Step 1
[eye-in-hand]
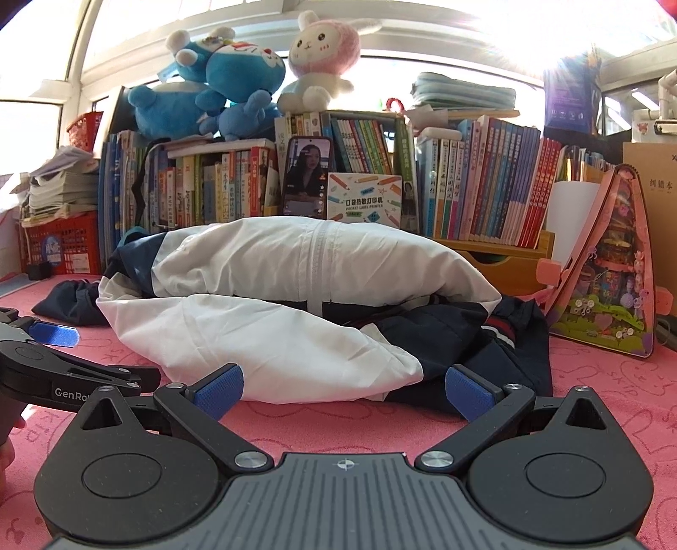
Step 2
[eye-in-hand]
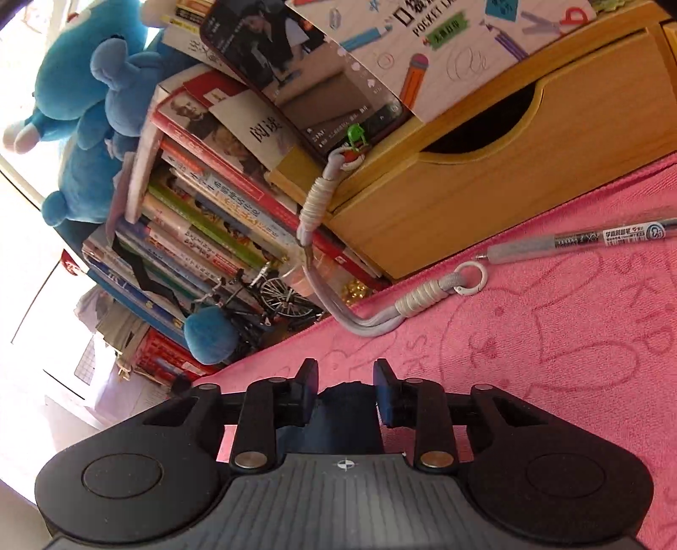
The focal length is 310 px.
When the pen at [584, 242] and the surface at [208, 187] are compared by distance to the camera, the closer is the pen at [584, 242].
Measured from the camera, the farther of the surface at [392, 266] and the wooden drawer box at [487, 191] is the surface at [392, 266].
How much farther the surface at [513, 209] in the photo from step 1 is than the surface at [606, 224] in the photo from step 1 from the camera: 8.4 in.
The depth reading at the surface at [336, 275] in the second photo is 10.0 in.
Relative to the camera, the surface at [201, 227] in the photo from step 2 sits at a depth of 12.3 in.
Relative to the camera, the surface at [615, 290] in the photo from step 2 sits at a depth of 4.1 in.
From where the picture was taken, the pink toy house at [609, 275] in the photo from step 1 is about 12.0 in away.
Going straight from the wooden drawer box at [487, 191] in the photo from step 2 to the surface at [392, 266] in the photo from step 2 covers 3.5 in.
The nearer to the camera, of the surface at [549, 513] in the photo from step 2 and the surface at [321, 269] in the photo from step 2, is the surface at [549, 513] in the photo from step 2.
